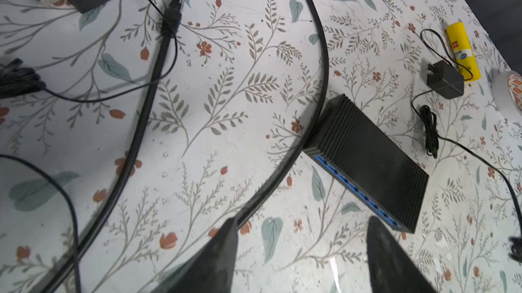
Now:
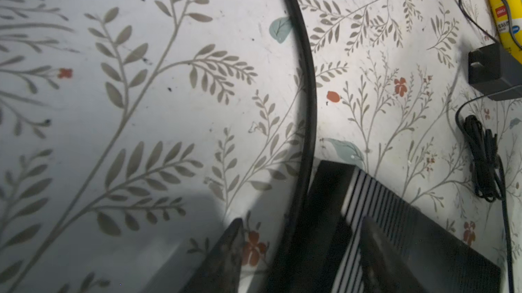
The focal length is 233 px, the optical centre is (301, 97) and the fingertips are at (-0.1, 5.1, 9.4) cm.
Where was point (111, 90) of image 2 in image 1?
[251, 52]
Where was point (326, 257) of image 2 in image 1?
[326, 130]
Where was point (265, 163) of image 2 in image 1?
[303, 93]
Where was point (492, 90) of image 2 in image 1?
[437, 86]
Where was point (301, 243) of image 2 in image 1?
[318, 126]
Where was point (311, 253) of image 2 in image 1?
[322, 126]
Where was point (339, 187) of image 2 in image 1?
[336, 103]
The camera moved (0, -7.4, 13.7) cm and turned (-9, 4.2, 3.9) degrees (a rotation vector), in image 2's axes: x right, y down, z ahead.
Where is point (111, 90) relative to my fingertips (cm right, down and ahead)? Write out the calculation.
Match in image 1: (251, 52)
Lens distortion: small
Corrected for the turn = (251, 52) rotated by (9, -4.2, -3.9) degrees = (226, 16)
Parallax in x = 226 - 111 = 115 px
Pixels from centre = 226 - 301 = -75 px
Depth = (focal length * move right - pixels from centre * move ahead) / parallax = (233 * 0 - (-75) * 13.7) / 115 = (0 - (-1027.5)) / 115 = 1027.5 / 115 = 8.9 cm
Right of the camera = (x - centre x) * depth / focal length = (111 - 301) * 8.9 / 233 = -7.3 cm
Down from the camera = (y - centre y) * depth / focal length = (90 - 97) * 8.9 / 233 = -0.3 cm
From the fingertips = (right, down, depth) - fingertips = (-7.3, -0.3, 8.9) - (-0.1, 5.1, 9.4) = (-7.2, -5.4, -0.5) cm
Is that point where the fingertips would close? no
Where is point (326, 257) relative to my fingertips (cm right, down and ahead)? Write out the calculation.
Match in image 1: (326, 130)
Lens distortion: small
Corrected for the turn = (326, 130) rotated by (9, -4.2, -3.9) degrees = (310, 92)
Parallax in y = 92 - 257 = -165 px
Pixels from centre = 92 - 97 = -5 px
Depth = (focal length * move down - pixels from centre * move ahead) / parallax = (233 * (-7.4) - (-5) * 13.7) / (-165) = (-1724.2 - (-68.5)) / (-165) = -1655.7 / (-165) = 10.0 cm
Right of the camera ~ 1.1 cm
Down from the camera ~ 6.4 cm
From the fingertips = (right, down, depth) - fingertips = (1.1, 6.4, 10.0) - (-0.1, 5.1, 9.4) = (1.2, 1.3, 0.6) cm
Is that point where the fingertips would close? maybe
